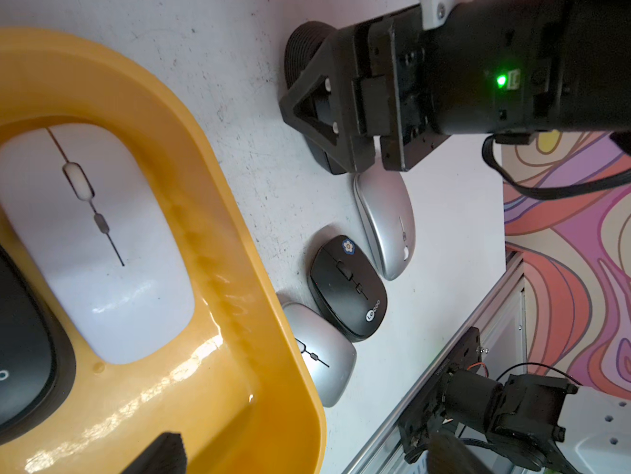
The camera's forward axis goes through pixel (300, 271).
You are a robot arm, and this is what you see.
Q: Determine where the black mice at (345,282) lies with respect to the gripper's fingertips, reporting x, y, z in millimetres with camera axes x right, y down, z forward.
A: (34, -42, 161)
